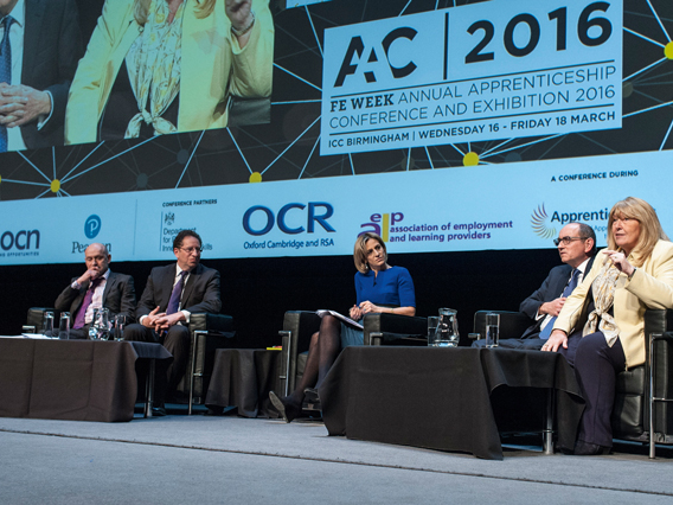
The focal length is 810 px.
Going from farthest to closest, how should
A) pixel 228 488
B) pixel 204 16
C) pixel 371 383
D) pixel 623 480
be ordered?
1. pixel 204 16
2. pixel 371 383
3. pixel 623 480
4. pixel 228 488

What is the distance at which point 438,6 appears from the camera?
4918mm

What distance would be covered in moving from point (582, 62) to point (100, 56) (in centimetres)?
364

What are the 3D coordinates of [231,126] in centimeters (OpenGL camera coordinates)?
(-72, 87, -556)

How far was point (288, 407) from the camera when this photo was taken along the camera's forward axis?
4150mm

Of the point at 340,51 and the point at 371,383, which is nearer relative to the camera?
the point at 371,383

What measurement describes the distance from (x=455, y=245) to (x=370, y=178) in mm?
701

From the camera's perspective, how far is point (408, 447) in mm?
3128

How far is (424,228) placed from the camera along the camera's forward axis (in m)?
4.83

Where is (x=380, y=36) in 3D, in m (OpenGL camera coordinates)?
(0.28, 1.36, -5.07)

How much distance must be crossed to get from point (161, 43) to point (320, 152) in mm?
1620

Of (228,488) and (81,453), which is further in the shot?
(81,453)

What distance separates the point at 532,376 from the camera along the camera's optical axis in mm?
3034

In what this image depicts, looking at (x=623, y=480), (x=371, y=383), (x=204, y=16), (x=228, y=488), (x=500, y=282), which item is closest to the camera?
(x=228, y=488)

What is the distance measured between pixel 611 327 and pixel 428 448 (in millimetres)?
879

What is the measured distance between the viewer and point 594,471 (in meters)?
2.57

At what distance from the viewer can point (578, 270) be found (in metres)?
4.02

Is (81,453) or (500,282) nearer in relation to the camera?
(81,453)

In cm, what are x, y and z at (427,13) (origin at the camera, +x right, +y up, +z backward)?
(55, 146, -494)

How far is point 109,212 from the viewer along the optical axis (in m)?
5.93

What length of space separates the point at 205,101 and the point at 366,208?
1512 millimetres

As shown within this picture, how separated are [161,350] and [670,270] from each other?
2.55 meters

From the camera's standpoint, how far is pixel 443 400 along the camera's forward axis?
9.84 ft
